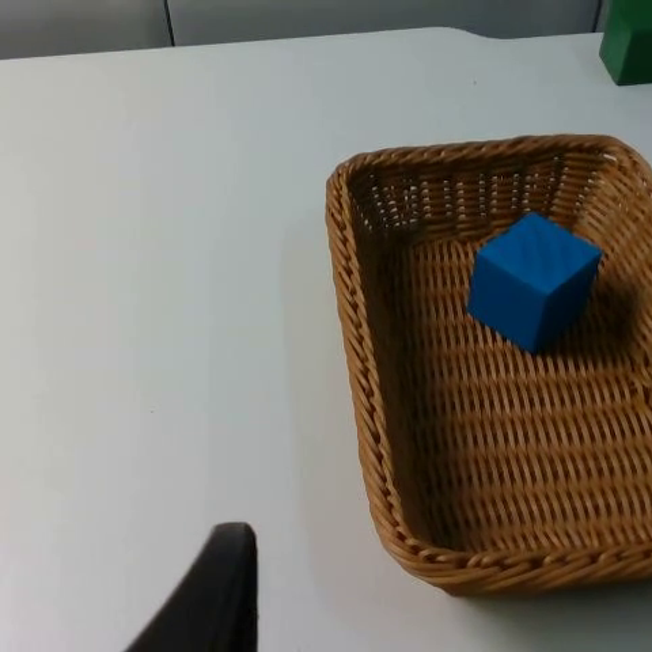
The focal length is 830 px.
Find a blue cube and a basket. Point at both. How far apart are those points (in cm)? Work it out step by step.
Blue cube: pixel (533, 280), depth ≈ 45.9 cm
Basket: pixel (352, 313), depth ≈ 45.2 cm
Difference in the image plane ≈ 10.1 cm
Depth difference = 45.9 - 45.2 = 0.7 cm
Straight-line distance = √(difference in the image plane² + depth difference²) = √(10.1² + 0.7²) = 10.1 cm
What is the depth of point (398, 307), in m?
0.53
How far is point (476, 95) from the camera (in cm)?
69.1
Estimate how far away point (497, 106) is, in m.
0.68
